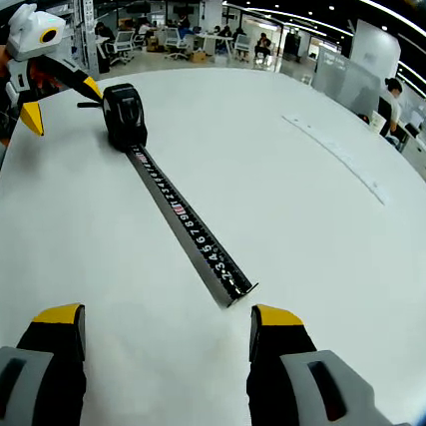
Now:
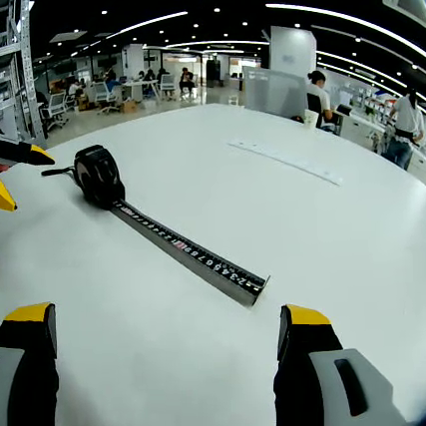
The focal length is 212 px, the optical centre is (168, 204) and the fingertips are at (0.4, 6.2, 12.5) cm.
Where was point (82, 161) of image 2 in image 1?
[107, 97]
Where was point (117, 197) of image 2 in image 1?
[137, 141]
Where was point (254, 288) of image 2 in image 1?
[235, 289]
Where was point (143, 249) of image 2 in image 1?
[142, 203]
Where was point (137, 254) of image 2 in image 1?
[135, 207]
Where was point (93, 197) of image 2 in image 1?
[112, 135]
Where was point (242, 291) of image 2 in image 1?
[221, 288]
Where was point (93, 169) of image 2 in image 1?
[115, 107]
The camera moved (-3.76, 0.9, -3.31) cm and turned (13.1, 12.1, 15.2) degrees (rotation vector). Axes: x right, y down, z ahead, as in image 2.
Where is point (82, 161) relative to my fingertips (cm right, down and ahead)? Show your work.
In image 1: (107, 97)
Lens distortion: noticeable, but triangulation still works here
With the camera's turn undone = (107, 97) rotated by (-13.1, -12.1, -15.2) degrees = (41, 170)
Shift in x = 41 − 82 = -41 px
Pixels from centre = 41 − 168 = -127 px
Depth = (focal length × move right − pixels from centre × move ahead) / shift = (212 × (-3.76) − (-127) × (-3.31)) / (-41) = (-797.12 − 420.37) / (-41) = -1217.49 / (-41) = 29.7 cm
Right of the camera ≈ -13.0 cm
Down from the camera ≈ -6.5 cm
Offset = (right, down, depth) − fingertips = (-13.0, -6.5, 29.7) − (0.4, 6.2, 12.5) = (-13.4, -12.7, 17.2) cm
If I closed now, would that point be between the fingertips? no
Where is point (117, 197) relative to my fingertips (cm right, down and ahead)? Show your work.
In image 1: (137, 141)
Lens distortion: small
With the camera's turn undone = (137, 141) rotated by (-13.1, -12.1, -15.2) degrees = (82, 205)
Shift in x = 82 − 117 = -35 px
Pixels from centre = 82 − 168 = -86 px
Depth = (focal length × move right − pixels from centre × move ahead) / shift = (212 × (-3.76) − (-86) × (-3.31)) / (-35) = (-797.12 − 284.66) / (-35) = -1081.78 / (-35) = 30.9 cm
Right of the camera ≈ -7.6 cm
Down from the camera ≈ -1.1 cm
Offset = (right, down, depth) − fingertips = (-7.6, -1.1, 30.9) − (0.4, 6.2, 12.5) = (-8.0, -7.3, 18.4) cm
If I closed now, would that point be between the fingertips? no
